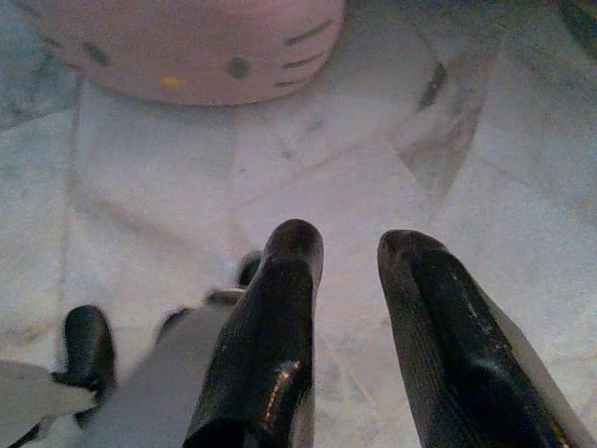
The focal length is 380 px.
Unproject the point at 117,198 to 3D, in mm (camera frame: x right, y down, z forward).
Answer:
(-305, -36, 628)

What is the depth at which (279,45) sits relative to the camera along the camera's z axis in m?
0.47

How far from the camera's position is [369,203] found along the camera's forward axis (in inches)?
25.46

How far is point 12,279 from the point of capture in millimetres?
609

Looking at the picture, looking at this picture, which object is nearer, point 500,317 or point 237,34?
point 500,317

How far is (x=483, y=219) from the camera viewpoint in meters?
0.66

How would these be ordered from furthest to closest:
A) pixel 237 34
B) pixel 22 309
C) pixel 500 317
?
pixel 22 309 > pixel 237 34 > pixel 500 317

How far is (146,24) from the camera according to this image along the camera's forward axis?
0.43 m

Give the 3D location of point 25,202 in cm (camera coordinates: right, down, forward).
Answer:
(-45.4, -2.9, 62.2)

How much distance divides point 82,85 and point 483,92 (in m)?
0.71

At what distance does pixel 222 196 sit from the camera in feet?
2.08

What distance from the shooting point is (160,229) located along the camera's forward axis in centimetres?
62.7

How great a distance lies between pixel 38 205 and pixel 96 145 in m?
0.14

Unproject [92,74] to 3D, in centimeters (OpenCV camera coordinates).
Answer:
(-31.1, -21.9, 56.3)

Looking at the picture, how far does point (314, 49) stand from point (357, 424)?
1.904 ft

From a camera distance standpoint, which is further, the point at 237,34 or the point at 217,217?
the point at 217,217

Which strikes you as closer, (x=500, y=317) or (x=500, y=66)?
(x=500, y=317)

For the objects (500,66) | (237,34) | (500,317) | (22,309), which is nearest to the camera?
(500,317)

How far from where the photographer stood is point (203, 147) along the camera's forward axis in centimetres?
63.9

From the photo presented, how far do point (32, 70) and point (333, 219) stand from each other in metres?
0.57

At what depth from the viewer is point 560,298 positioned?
65.6cm

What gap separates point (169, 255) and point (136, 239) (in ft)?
0.20

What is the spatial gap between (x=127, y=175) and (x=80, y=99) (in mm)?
156
